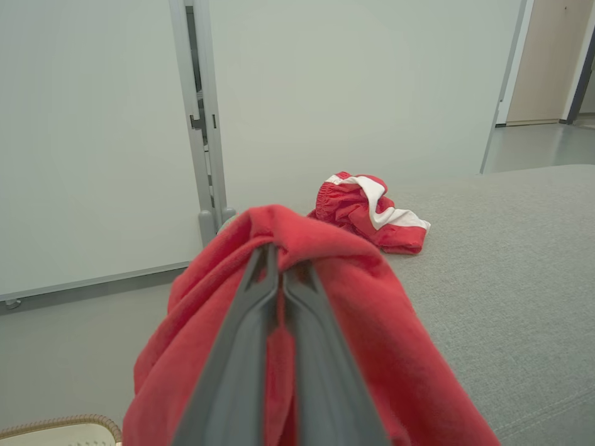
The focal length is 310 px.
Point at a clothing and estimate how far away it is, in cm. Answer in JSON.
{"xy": [354, 206], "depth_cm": 38.7}
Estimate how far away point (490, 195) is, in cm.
56.8
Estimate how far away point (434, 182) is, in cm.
65.7
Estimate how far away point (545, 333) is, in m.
0.297
